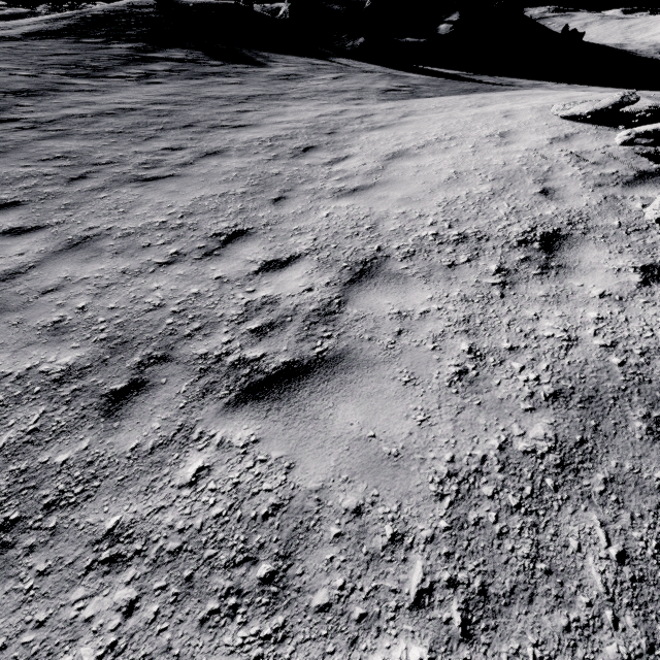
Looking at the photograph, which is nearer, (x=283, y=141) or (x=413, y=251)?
(x=413, y=251)

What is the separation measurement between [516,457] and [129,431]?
9.55ft

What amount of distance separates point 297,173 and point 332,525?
6.32m

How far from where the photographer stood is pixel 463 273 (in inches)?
145

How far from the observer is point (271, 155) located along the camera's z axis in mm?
7395

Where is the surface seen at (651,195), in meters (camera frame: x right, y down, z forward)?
(4.24, -1.77, 4.35)

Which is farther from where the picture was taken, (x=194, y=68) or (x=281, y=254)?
(x=194, y=68)

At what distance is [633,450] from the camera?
2191 millimetres

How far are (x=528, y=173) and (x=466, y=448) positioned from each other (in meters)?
4.96

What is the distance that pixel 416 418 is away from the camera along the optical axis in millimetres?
2479

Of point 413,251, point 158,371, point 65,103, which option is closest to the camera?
point 158,371

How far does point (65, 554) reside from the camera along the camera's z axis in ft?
6.81

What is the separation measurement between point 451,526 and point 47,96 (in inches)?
626

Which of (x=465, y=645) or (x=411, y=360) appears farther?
(x=411, y=360)

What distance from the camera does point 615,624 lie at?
5.47 feet

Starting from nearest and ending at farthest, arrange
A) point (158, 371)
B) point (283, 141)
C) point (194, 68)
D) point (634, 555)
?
point (634, 555) < point (158, 371) < point (283, 141) < point (194, 68)

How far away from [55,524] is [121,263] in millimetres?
3217

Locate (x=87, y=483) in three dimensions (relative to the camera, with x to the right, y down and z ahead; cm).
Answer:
(-175, 110, 238)

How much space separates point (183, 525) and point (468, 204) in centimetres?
505

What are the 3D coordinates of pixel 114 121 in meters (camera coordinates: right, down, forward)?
(-6.01, -5.84, 9.23)

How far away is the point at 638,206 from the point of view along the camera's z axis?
420 cm

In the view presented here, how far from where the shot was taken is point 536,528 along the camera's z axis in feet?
6.42

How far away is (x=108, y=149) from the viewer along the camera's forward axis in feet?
25.1
